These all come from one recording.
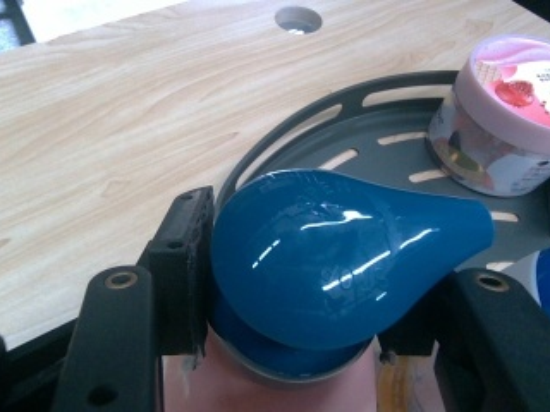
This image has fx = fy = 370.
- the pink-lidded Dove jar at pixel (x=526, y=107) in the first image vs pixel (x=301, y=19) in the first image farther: pixel (x=301, y=19) in the first image
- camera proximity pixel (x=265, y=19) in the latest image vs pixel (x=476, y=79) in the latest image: pixel (x=476, y=79) in the latest image
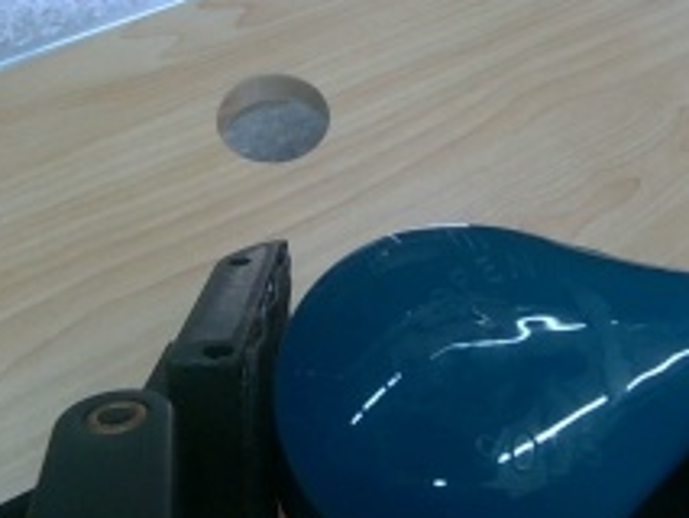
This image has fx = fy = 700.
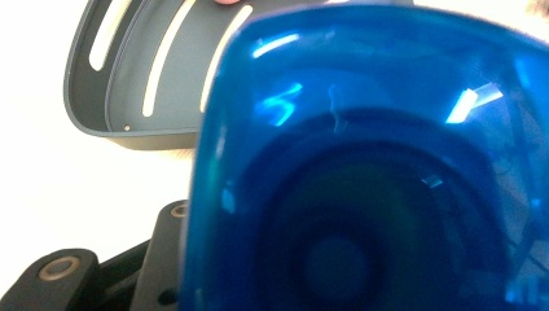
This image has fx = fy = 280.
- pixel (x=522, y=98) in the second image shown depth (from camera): 0.324 m
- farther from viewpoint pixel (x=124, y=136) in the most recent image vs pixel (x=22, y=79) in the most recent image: pixel (x=22, y=79) in the most recent image
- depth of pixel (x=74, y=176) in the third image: 0.190 m
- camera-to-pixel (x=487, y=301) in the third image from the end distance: 0.068 m
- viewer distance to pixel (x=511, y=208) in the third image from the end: 0.283 m
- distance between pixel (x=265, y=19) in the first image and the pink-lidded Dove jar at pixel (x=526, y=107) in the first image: 0.257 m
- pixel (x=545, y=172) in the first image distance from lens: 0.260 m
